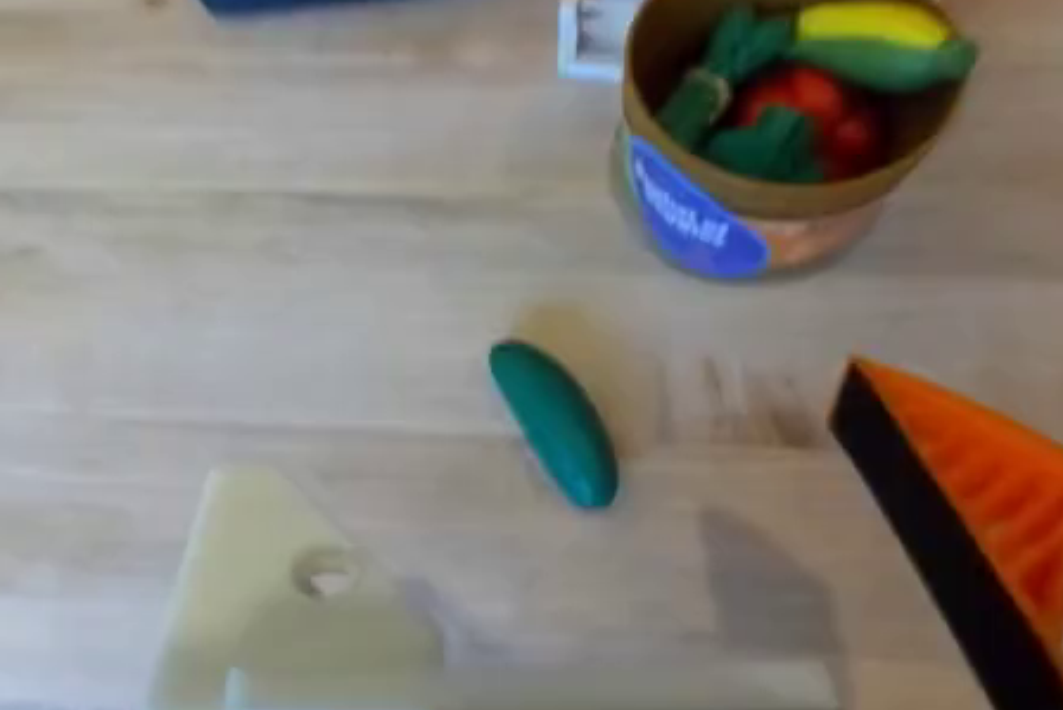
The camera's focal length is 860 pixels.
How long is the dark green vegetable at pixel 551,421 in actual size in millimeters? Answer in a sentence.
The longest visible dimension of the dark green vegetable at pixel 551,421 is 89 millimetres.
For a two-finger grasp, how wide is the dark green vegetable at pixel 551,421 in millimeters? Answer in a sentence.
From the image, the width of the dark green vegetable at pixel 551,421 is estimated at 35 millimetres.
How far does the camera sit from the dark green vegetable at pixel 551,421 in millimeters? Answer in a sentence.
The distance between the lens and the dark green vegetable at pixel 551,421 is 384 millimetres.
